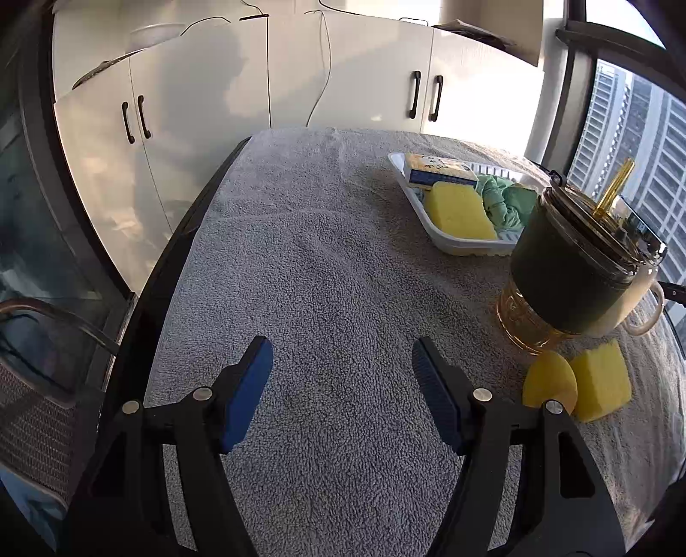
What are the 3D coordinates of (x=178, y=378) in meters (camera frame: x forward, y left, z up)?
(0.136, 0.103, -0.067)

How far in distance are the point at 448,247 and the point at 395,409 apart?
0.14 meters

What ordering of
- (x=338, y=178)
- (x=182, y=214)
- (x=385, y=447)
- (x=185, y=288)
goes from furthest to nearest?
(x=182, y=214), (x=338, y=178), (x=185, y=288), (x=385, y=447)

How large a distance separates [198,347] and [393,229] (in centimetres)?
19.8

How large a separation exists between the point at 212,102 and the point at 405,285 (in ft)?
2.05

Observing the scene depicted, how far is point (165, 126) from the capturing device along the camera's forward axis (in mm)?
499

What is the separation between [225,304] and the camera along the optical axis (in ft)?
0.59

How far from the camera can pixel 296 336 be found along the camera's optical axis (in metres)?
0.17

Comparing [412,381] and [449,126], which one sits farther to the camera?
[449,126]

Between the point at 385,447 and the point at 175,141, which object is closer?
the point at 385,447

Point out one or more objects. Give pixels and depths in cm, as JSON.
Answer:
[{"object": "green cloth", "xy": [506, 199], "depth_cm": 24.7}, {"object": "yellow-and-blue packet", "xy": [437, 172], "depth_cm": 23.4}, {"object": "white ribbed tray", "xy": [461, 247], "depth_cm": 19.3}, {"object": "grey towel", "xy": [322, 279], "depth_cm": 19.9}, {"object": "yellow sponge", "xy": [461, 210], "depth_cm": 21.7}]

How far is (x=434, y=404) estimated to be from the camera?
83mm

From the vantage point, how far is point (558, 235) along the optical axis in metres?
0.11

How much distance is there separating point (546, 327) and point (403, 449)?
0.12 meters

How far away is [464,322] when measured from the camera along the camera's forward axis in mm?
174

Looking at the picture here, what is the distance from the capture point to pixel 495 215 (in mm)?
243

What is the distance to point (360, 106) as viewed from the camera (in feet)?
1.78

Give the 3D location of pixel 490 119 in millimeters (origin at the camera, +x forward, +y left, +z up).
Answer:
(562, -419, 433)
